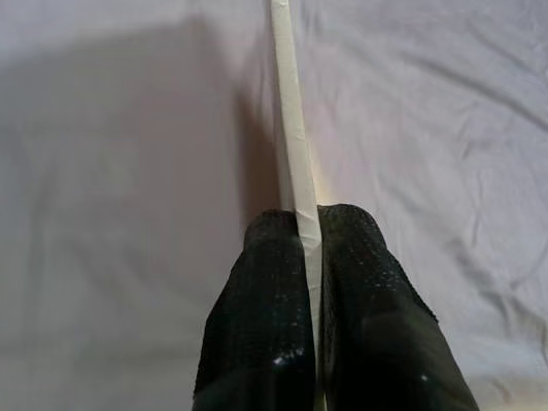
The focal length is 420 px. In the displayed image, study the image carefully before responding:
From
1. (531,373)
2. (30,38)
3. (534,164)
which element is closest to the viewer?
(30,38)

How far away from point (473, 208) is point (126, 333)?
27.8 cm

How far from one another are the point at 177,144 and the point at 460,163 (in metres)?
0.247

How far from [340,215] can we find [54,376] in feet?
0.497

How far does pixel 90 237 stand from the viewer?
0.637 ft

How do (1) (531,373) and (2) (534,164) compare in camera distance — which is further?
(2) (534,164)

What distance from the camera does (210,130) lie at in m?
0.249

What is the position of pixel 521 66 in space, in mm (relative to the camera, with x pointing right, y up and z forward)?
(310, 174, 511)

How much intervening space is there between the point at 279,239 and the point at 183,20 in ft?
0.836

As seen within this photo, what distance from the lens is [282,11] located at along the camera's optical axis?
102mm

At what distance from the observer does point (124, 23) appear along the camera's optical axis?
25.7 centimetres

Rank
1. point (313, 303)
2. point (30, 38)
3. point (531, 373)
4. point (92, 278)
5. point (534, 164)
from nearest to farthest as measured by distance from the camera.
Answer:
point (313, 303), point (92, 278), point (30, 38), point (531, 373), point (534, 164)

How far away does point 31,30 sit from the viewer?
0.227m

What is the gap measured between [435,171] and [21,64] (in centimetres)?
29.2

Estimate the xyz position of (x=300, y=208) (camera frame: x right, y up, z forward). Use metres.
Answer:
(0.005, -0.001, 0.080)

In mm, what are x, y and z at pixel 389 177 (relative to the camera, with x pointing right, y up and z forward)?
(85, 20, 306)

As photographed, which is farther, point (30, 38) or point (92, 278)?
point (30, 38)

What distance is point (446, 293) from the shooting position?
28.6 cm

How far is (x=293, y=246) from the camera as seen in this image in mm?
72

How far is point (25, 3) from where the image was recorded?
0.762ft

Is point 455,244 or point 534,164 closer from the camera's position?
point 455,244

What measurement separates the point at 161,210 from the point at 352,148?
5.92 inches

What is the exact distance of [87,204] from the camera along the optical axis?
200mm
